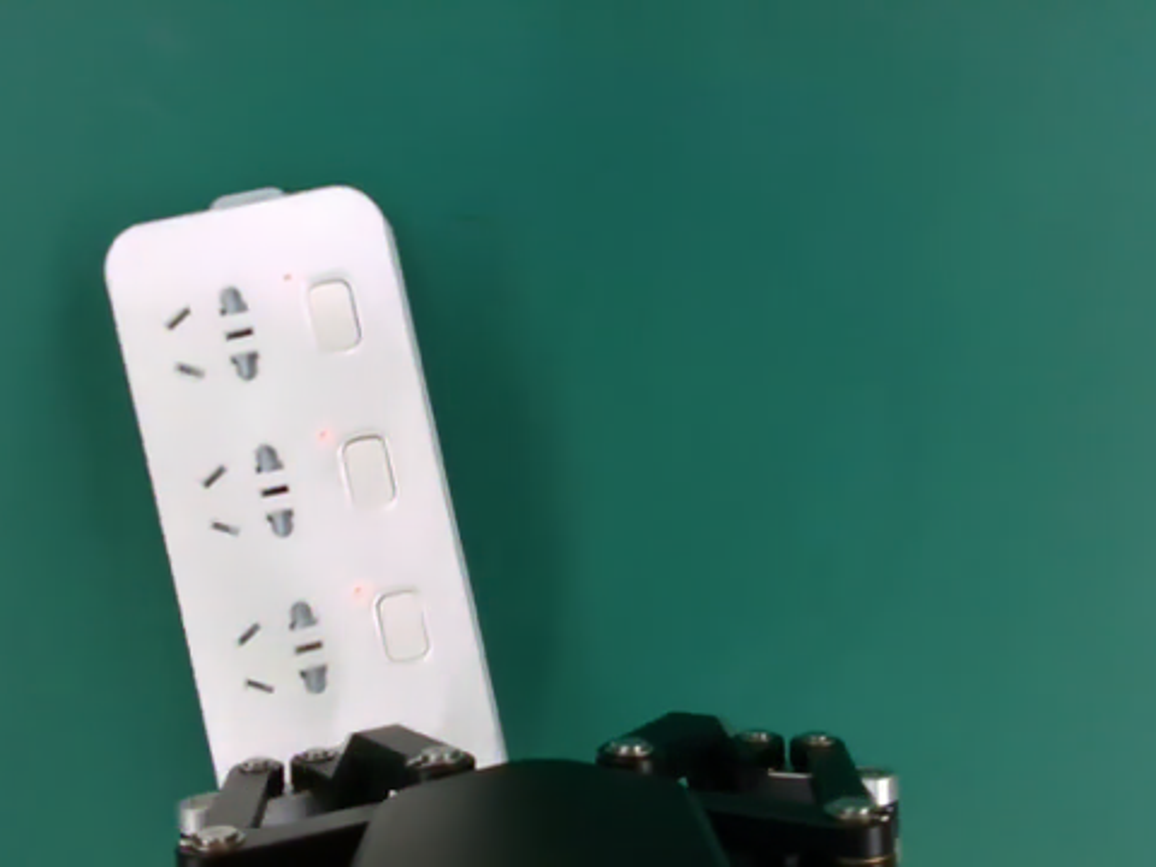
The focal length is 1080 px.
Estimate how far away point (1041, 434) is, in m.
0.32
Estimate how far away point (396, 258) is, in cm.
29.7
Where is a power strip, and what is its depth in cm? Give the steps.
Position in the image: (256, 285)
Endpoints: (162, 524), (440, 463)
Size in the image = √((440 - 162)² + (524 - 463)²) = 285 px
True size ≈ 7.4 cm
Depth = focal length · true size / size in the image = 1080 · 7.4 / 285 = 28.0 cm
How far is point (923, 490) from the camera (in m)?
0.32
